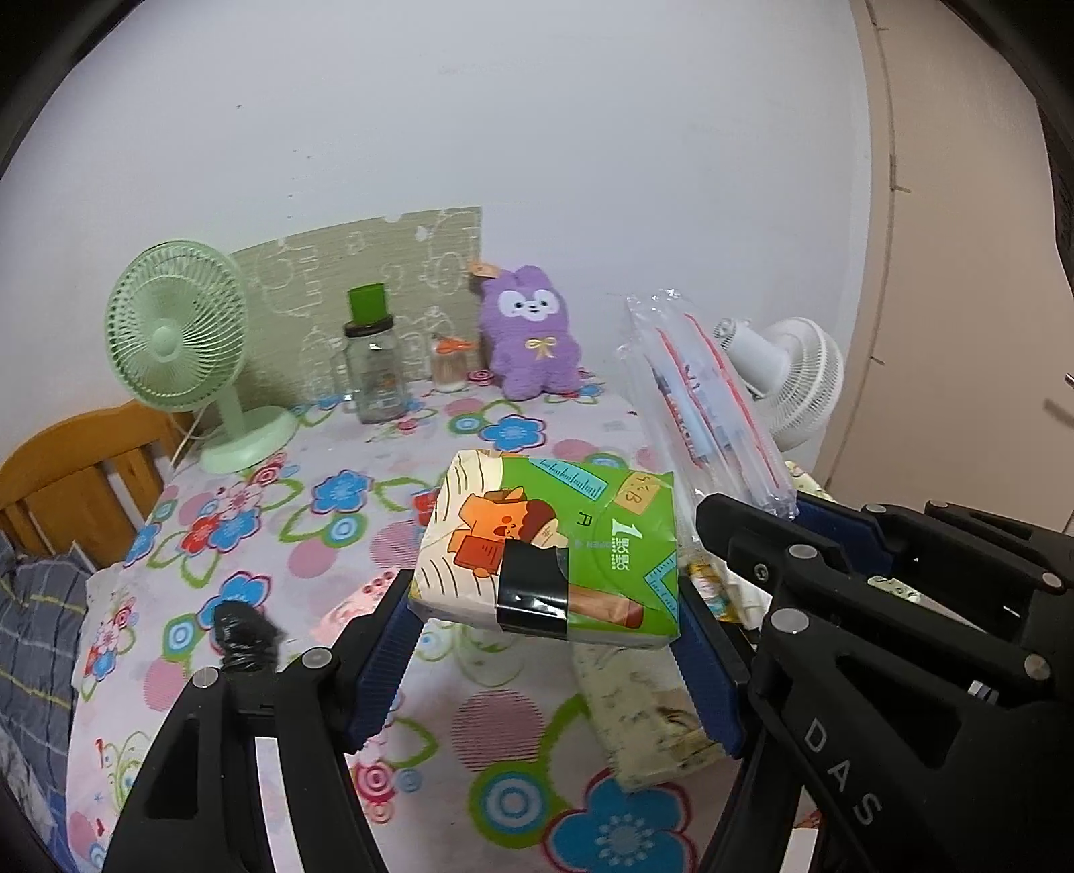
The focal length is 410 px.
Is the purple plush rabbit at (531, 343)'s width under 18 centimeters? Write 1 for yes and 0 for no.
1

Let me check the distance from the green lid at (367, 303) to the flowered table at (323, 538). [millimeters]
~297 millimeters

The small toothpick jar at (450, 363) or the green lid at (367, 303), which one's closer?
The green lid

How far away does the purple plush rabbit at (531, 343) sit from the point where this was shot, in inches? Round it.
~22 inches

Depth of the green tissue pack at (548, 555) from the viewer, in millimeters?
~106 millimeters

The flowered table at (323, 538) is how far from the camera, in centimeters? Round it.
~35 centimeters

